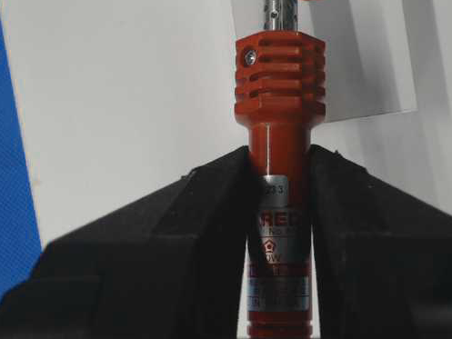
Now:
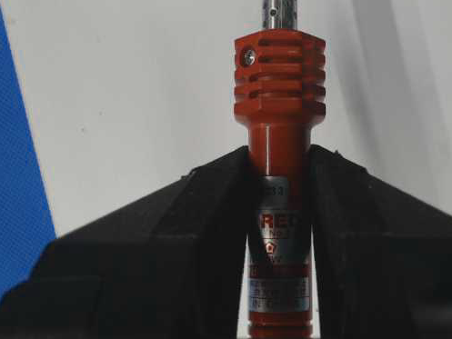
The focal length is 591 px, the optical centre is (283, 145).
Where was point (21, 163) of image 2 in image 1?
hidden
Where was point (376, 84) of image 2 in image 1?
hidden
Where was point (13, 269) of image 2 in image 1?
out of view
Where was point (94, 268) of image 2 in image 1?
on the gripper
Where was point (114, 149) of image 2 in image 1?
hidden
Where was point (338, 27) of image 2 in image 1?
hidden
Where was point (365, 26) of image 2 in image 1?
hidden
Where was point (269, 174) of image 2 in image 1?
moved
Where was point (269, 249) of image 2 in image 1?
moved
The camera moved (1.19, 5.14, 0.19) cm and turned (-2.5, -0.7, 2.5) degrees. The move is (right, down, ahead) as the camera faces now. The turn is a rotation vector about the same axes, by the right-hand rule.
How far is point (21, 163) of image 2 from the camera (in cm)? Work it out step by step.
Same point in image 1: hidden, so can't triangulate
Estimated depth ≈ 21.8 cm
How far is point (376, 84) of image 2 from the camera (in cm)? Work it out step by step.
Same point in image 1: hidden, so can't triangulate
Estimated depth ≈ 20.6 cm
